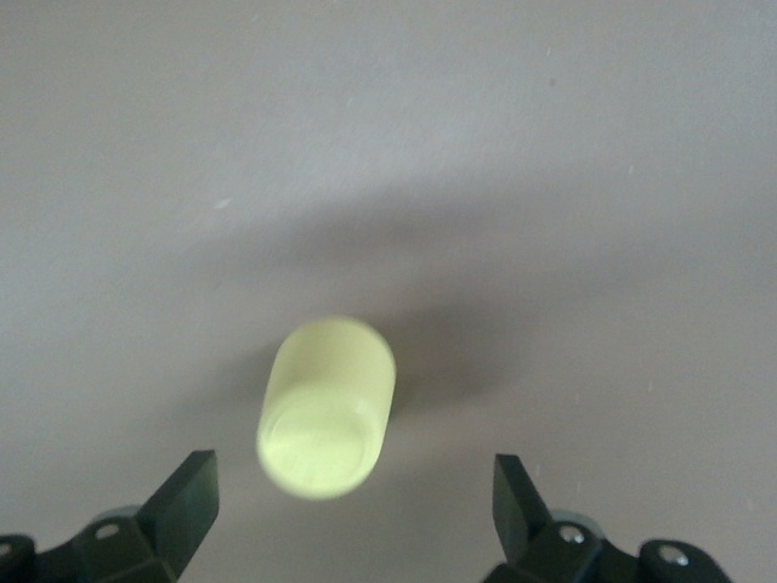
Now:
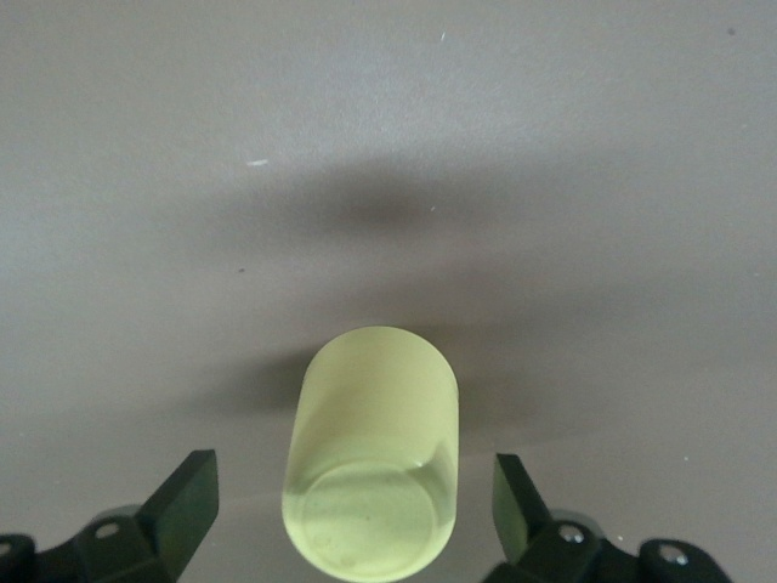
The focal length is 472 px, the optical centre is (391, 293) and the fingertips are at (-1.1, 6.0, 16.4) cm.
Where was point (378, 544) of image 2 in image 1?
[328, 462]
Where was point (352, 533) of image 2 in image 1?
[309, 457]
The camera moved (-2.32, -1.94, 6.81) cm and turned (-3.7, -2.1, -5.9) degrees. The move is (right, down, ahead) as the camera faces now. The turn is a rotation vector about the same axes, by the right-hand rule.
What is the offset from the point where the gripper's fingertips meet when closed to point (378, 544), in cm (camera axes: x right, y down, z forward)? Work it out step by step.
In image 1: (328, 462)
Lens distortion: small
Without the rotation = (328, 462) rotated by (3.7, 2.1, 5.9) degrees = (332, 421)
Disparity in y = 421 - 544 = -123 px
Pixels from centre = 421 - 293 = 128 px
Depth = (focal length * move down - pixels from centre * move ahead) / disparity = (472 * (-1.94) - 128 * 6.81) / (-123) = (-915.68 - 871.68) / (-123) = -1787.36 / (-123) = 14.5 cm
Right of the camera = (x - centre x) * depth / focal length = (378 - 391) * 14.5 / 472 = -0.4 cm
Down from the camera = (y - centre y) * depth / focal length = (544 - 293) * 14.5 / 472 = 7.7 cm
Offset = (right, down, depth) - fingertips = (-0.4, 7.7, 14.5) - (-1.1, 6.0, 16.4) = (0.7, 1.7, -1.9) cm
Is that point where the fingertips would close? maybe
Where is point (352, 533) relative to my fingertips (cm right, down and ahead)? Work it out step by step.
In image 1: (309, 457)
Lens distortion: small
Without the rotation = (309, 457) rotated by (3.7, 2.1, 5.9) degrees = (314, 415)
Disparity in y = 415 - 533 = -118 px
Pixels from centre = 415 - 293 = 122 px
Depth = (focal length * move down - pixels from centre * move ahead) / disparity = (472 * (-1.94) - 122 * 6.81) / (-118) = (-915.68 - 830.82) / (-118) = -1746.5 / (-118) = 14.8 cm
Right of the camera = (x - centre x) * depth / focal length = (352 - 391) * 14.8 / 472 = -1.2 cm
Down from the camera = (y - centre y) * depth / focal length = (533 - 293) * 14.8 / 472 = 7.5 cm
Offset = (right, down, depth) - fingertips = (-1.2, 7.5, 14.8) - (-1.1, 6.0, 16.4) = (-0.1, 1.5, -1.6) cm
Is that point where the fingertips would close? maybe
